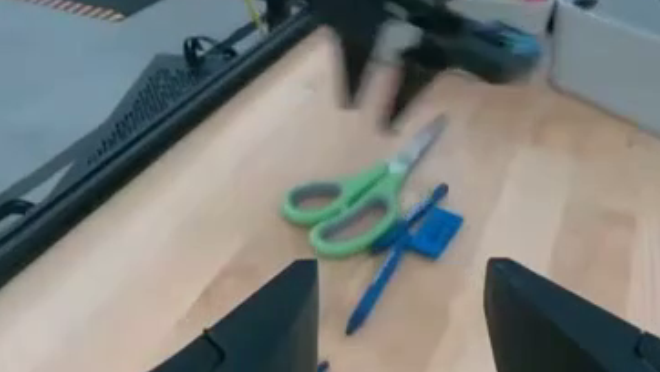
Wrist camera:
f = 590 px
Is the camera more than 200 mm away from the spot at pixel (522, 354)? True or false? False.
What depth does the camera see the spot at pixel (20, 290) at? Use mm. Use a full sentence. The spot at pixel (20, 290) sits 365 mm from the camera.
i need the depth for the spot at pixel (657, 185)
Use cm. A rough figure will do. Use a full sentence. In camera coordinates, the spot at pixel (657, 185) has a depth of 43 cm.
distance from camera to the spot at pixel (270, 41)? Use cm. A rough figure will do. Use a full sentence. The z-distance from the camera to the spot at pixel (270, 41) is 59 cm.
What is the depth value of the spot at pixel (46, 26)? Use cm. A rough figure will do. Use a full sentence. The estimated depth of the spot at pixel (46, 26) from the camera is 266 cm.
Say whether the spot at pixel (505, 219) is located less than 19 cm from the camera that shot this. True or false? False.
